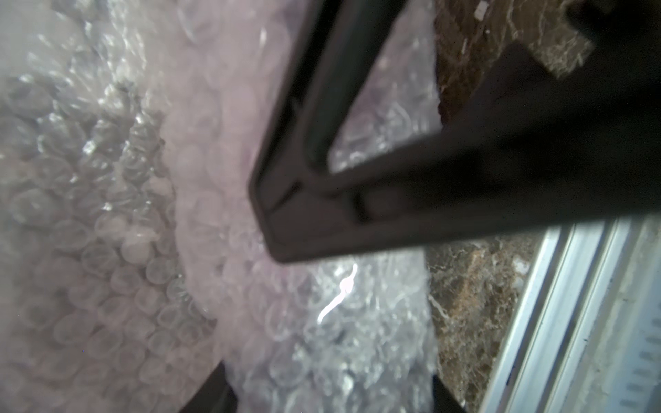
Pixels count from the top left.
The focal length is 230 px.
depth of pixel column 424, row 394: 2.3 in
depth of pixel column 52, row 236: 3.5 in
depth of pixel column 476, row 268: 5.0 in
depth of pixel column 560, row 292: 5.5 in
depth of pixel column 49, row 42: 3.3 in
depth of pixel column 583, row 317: 5.7 in
